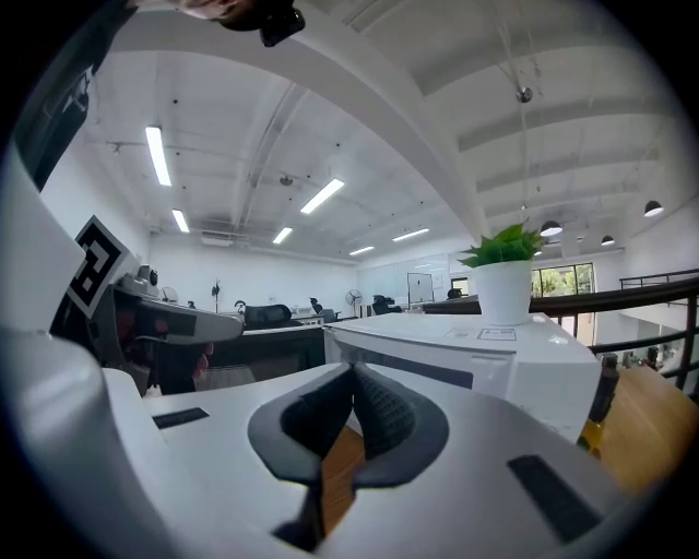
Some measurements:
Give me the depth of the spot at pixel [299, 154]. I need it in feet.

roughly 8.6 ft

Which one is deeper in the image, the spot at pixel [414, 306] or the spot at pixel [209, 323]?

the spot at pixel [414, 306]

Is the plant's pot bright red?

No, it's white.

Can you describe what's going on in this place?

This is a wide, fisheye view of a bright, white-walled indoor space that looks like an office, with strip lights on the ceiling. Dark gripper jaws are in the foreground, and a leafy green plant stands on a white surface just beyond them. Office chairs are further back, and a dark railing and a window are on the right.

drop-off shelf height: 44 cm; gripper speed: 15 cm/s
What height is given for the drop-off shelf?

The drop-off shelf height is given as 44 cm.

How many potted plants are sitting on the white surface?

There is one potted plant.

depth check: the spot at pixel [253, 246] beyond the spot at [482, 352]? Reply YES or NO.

YES

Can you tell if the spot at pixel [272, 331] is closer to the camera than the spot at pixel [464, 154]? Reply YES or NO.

YES

